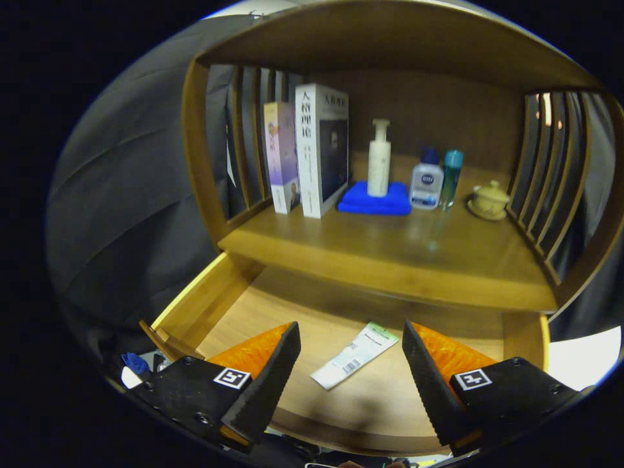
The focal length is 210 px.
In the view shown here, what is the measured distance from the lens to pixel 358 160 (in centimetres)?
48.3

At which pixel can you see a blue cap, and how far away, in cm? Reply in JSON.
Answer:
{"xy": [429, 156], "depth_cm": 32.3}

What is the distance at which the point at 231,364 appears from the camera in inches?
3.21

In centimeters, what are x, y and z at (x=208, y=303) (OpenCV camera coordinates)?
(-17.7, 12.6, 30.7)

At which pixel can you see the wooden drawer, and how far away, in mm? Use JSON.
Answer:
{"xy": [196, 305], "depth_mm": 284}

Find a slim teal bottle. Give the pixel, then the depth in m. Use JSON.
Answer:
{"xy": [451, 175], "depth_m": 0.326}

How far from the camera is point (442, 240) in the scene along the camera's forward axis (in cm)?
27.9

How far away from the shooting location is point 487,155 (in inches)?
12.59

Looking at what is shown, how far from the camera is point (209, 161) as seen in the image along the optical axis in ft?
0.97

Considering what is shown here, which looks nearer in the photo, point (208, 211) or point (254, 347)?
point (254, 347)

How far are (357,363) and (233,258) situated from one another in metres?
0.27

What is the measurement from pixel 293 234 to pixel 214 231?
0.459ft

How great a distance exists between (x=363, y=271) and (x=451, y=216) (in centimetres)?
23.6

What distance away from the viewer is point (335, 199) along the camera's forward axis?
0.42m

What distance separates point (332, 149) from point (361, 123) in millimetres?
161

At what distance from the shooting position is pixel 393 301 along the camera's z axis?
32.2 cm

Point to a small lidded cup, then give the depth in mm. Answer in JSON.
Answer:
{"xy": [490, 197], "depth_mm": 292}

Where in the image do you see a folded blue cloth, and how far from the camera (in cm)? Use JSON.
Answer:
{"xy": [375, 201], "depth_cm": 37.0}

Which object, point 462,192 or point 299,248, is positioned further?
point 462,192

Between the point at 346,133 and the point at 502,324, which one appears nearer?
the point at 502,324

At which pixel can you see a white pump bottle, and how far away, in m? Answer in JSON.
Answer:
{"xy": [379, 159], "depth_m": 0.382}

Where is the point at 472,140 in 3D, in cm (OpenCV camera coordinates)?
(33.3, -24.7, 32.5)

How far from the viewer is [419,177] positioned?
1.136 feet
